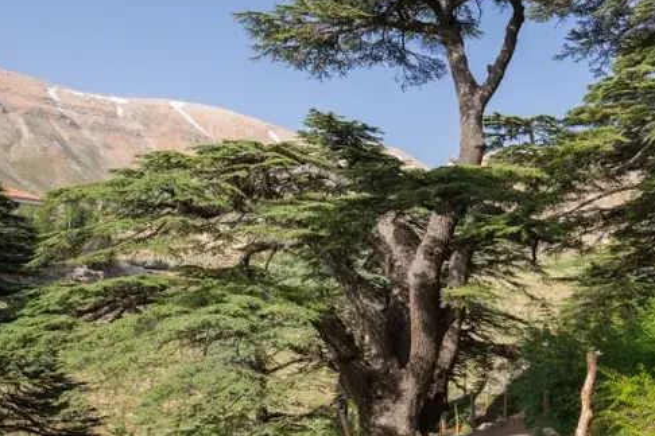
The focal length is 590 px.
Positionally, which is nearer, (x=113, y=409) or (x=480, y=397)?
(x=480, y=397)

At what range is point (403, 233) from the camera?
1580cm

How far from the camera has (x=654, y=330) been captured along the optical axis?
9.64m

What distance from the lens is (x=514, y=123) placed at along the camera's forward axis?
45.6 feet

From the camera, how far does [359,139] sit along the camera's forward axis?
14180 mm

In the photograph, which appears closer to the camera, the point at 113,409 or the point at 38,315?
the point at 38,315

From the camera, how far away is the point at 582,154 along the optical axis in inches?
450

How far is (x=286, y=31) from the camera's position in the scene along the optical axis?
14.8 metres

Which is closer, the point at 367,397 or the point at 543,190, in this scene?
the point at 543,190

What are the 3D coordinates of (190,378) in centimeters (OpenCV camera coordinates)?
(-269, 329, 1263)

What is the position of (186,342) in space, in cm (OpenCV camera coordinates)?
(-268, 246, 1223)

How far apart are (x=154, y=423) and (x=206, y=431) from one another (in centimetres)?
172

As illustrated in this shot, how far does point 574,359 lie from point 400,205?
462cm

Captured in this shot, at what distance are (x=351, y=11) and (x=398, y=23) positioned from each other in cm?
191

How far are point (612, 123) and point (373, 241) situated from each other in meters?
6.79

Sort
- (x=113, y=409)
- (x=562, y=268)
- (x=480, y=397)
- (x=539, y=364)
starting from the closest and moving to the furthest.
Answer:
(x=539, y=364) → (x=562, y=268) → (x=480, y=397) → (x=113, y=409)

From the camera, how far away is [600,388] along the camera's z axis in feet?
29.1

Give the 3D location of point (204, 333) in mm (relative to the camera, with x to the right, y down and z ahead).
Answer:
(-2334, 2273, 12170)

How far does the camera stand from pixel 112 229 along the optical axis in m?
12.9

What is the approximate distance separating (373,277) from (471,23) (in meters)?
7.59

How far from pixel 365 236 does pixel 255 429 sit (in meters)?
5.06

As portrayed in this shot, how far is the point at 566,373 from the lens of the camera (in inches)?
409

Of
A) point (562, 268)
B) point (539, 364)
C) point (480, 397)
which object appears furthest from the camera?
point (480, 397)
